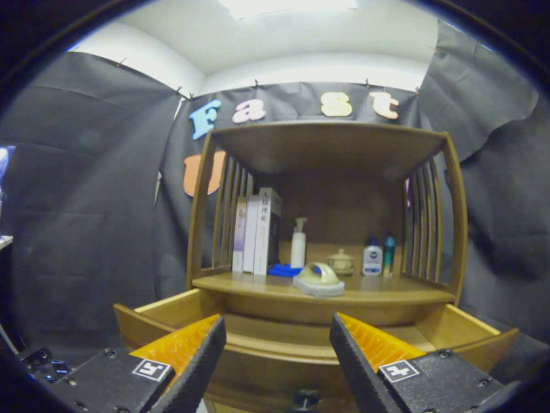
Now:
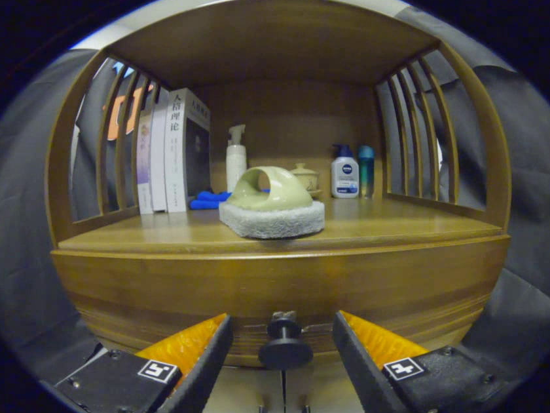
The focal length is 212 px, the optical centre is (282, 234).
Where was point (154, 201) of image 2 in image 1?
[244, 264]
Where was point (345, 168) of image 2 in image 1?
[372, 254]
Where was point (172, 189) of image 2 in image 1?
[258, 260]
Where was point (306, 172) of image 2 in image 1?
[344, 257]
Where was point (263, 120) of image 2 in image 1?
[320, 209]
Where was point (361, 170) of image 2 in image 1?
[384, 255]
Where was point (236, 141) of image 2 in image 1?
[300, 229]
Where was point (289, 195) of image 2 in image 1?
[329, 279]
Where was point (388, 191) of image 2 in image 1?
[403, 271]
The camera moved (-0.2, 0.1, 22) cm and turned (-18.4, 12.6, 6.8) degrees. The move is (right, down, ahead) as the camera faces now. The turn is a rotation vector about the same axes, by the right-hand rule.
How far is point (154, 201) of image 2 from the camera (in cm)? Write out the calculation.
Match in image 1: (244, 264)
Lens distortion: too large to triangulate
Depth by eye ≈ 32.2 cm
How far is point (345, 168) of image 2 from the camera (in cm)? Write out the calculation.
Match in image 1: (372, 254)
Lens distortion: too large to triangulate
Depth by eye ≈ 42.7 cm
